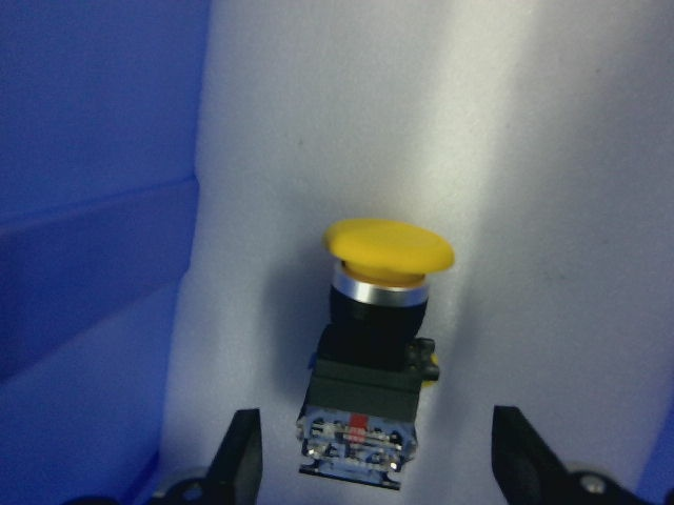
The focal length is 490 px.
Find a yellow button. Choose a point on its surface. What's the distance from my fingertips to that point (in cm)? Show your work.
Where the fingertips would meet: pixel (375, 428), depth ≈ 16.0 cm
Yellow button: pixel (394, 253), depth ≈ 16.4 cm
Forward = object depth - fingertip depth = 16.4 - 16.0 = 0.4 cm
Right of the fingertips ≈ 0.7 cm
Down from the fingertips ≈ -5.7 cm
Straight-line distance = √(forward² + right² + down²) = √(0.4² + 0.7² + (-5.7)²) = 5.8 cm
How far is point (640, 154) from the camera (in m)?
0.178
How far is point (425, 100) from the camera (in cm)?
18.0
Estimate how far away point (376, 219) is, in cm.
19.0
